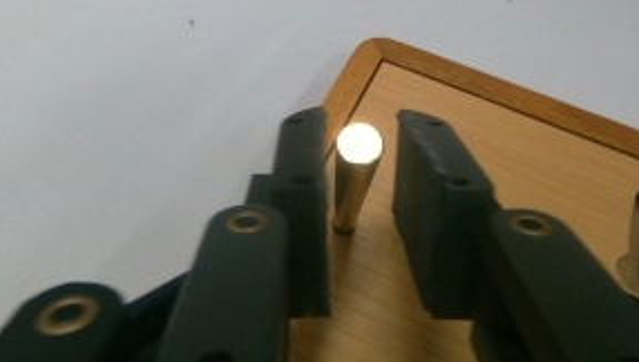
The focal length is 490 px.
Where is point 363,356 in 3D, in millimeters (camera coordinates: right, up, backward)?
(9, -37, -104)

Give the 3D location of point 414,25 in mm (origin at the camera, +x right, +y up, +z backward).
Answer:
(35, 58, -177)

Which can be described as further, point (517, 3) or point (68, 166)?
point (517, 3)

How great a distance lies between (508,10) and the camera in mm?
182

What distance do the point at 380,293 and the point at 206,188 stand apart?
6.1 centimetres

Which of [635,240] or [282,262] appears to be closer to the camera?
[282,262]

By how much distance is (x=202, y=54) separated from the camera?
168mm

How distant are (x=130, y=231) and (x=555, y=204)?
117 millimetres

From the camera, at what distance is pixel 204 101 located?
15.8 centimetres

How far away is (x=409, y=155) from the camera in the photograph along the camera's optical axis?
10.3 centimetres

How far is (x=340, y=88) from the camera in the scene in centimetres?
15.8

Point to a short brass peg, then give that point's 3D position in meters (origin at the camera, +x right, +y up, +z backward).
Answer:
(354,175), at (0.007, 0.001, -0.097)

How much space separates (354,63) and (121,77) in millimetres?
78

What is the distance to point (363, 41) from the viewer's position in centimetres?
16.8

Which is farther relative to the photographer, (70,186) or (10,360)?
(70,186)

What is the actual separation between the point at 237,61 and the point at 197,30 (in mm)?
21

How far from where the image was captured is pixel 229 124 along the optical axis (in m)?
0.154

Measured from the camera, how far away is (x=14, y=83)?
0.160m
